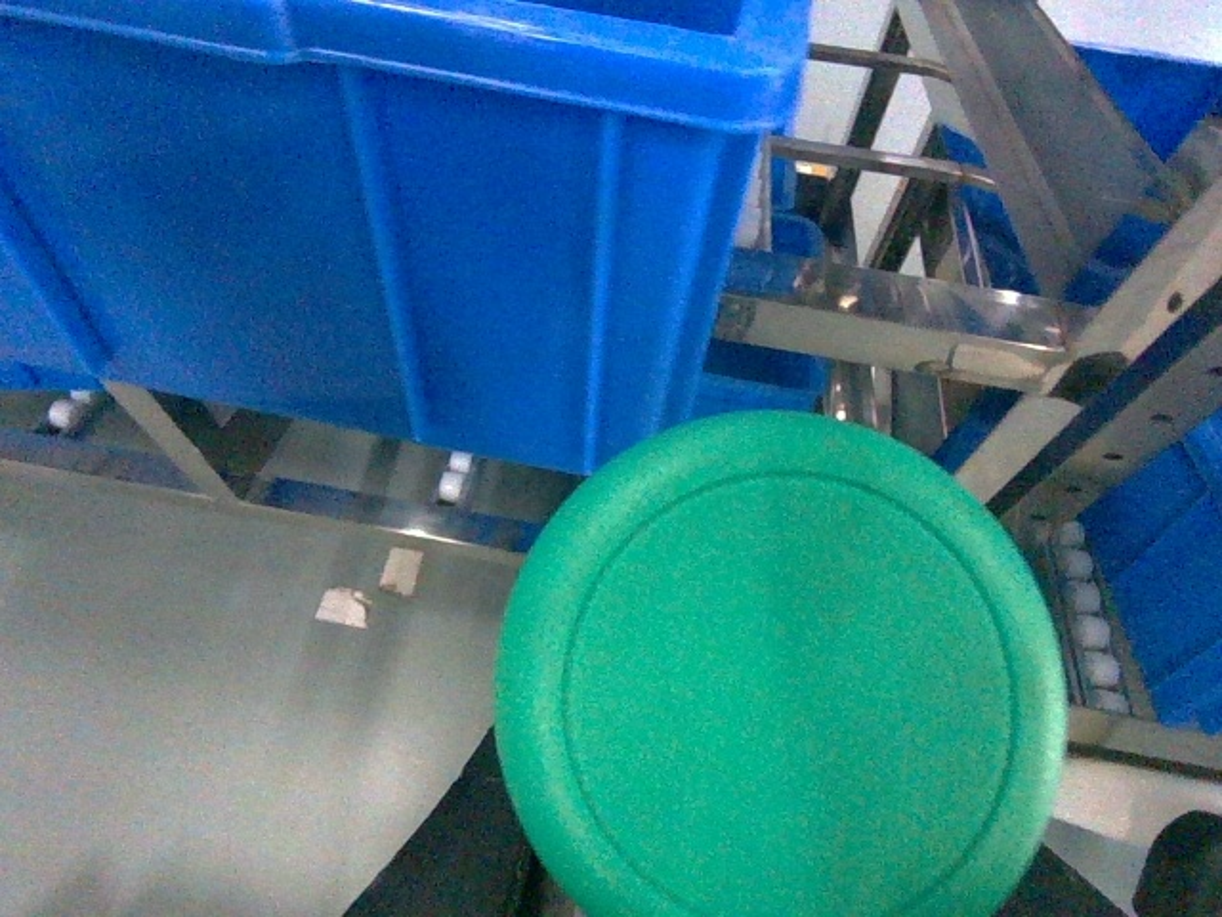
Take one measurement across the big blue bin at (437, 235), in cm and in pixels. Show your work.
Actual span ≈ 23.4 cm
Endpoints: (25, 235), (730, 235)
Span in pixels = 730 - 25 = 705 px
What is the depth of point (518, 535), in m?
0.791
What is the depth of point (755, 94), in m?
0.173
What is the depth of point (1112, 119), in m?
0.456
